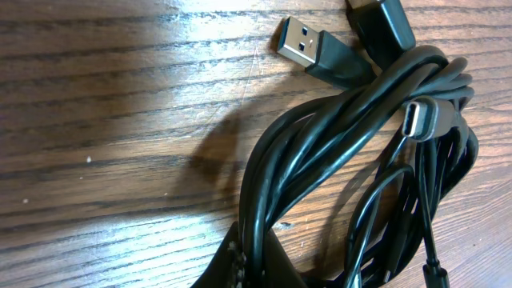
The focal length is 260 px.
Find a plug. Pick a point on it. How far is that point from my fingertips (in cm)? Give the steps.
Where the fingertips would meet: at (254, 236), depth: about 9.5 cm
Plug: at (333, 63), depth: about 9.5 cm
Forward = object depth - fingertip depth = 9.5 - 9.5 = 0.0 cm
Right of the fingertips: about 2.9 cm
Down from the fingertips: about -6.3 cm
Distance = sqrt(forward^2 + right^2 + down^2) = sqrt(0.0^2 + 2.9^2 + (-6.3)^2) = 6.9 cm
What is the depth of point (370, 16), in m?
0.093
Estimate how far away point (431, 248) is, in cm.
14.5
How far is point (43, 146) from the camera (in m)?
0.069
